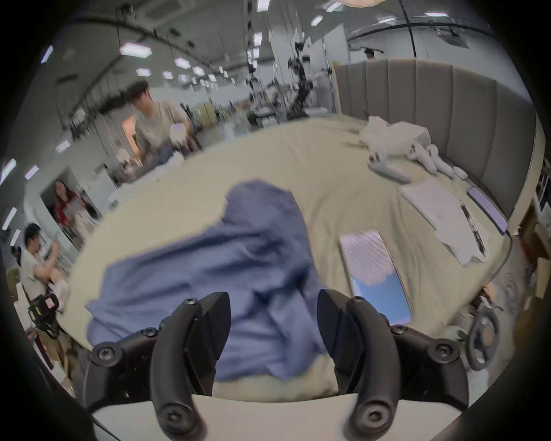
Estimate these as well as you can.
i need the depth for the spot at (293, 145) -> approximately 60.2 cm
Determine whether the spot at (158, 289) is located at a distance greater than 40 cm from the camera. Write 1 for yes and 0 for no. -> 0
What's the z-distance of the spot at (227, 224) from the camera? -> approximately 32.3 cm
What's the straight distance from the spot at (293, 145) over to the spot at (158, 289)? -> approximately 63.7 cm
